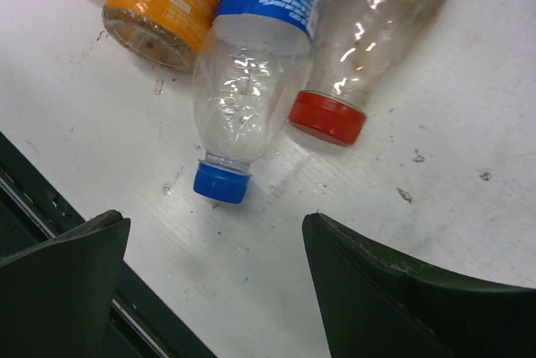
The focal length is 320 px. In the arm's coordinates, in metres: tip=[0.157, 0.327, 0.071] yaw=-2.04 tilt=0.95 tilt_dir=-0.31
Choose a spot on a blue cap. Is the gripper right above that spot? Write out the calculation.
Blue cap: at (219, 184)
Spot straight below the gripper: (237, 211)
Gap right in the image ≈ -0.003 m
Gap up in the image ≈ 0.017 m
Image right, in the arm's axes = (cos(yaw), sin(yaw)) = (cos(-2.04), sin(-2.04)) = (-0.452, -0.892)
Image up, in the arm's axes = (-sin(yaw), cos(yaw)) = (0.892, -0.452)
Move = gap right · image right + gap up · image up = -0.003 · (-0.452, -0.892) + 0.017 · (0.892, -0.452) = (0.017, -0.005) m
New position = tip + move = (0.157, 0.327) + (0.017, -0.005) = (0.174, 0.322) m
Length of the move = √(0.017² + (-0.005)²) = 0.018 m
Lined up (within 0.02 m)? 0.018 < 0.02, so yes
